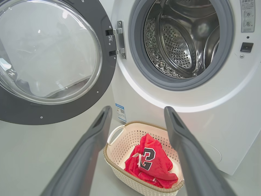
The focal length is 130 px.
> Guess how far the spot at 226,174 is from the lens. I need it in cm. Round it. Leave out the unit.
47
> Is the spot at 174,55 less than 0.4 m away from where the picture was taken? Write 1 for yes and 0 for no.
0
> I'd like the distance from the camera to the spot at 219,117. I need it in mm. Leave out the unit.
383
